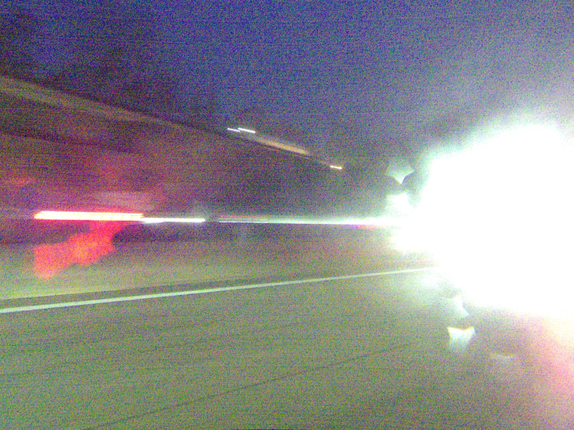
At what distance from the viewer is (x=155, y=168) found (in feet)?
81.5

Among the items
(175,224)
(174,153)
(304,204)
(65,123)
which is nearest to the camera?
(175,224)

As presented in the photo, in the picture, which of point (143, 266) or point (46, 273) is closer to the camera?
point (46, 273)

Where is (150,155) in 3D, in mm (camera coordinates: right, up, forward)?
(-9591, 4033, 24369)

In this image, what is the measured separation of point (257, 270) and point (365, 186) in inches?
1373

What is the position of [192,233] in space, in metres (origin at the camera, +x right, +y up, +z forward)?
(-2.49, -0.47, 9.19)

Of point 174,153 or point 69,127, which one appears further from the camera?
point 174,153

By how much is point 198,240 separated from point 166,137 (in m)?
19.5

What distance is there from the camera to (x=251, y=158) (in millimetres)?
34046

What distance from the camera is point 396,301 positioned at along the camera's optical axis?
661 centimetres

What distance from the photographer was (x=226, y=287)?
749 cm

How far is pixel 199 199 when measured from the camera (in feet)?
89.2

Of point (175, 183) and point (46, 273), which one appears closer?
point (46, 273)

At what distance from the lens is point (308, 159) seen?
4239 centimetres

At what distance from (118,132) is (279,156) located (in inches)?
721

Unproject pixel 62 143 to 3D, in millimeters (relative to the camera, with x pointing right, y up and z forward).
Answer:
(-13081, 4036, 19961)

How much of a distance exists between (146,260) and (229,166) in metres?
24.5

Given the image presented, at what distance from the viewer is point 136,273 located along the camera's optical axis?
7316 mm

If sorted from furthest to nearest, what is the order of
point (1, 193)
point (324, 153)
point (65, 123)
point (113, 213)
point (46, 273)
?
point (324, 153) > point (65, 123) > point (1, 193) > point (113, 213) > point (46, 273)

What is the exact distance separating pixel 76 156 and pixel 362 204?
92.1 feet

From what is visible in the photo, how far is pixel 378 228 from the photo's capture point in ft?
47.4

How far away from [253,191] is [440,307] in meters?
26.5

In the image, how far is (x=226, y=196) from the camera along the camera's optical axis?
29.9 m
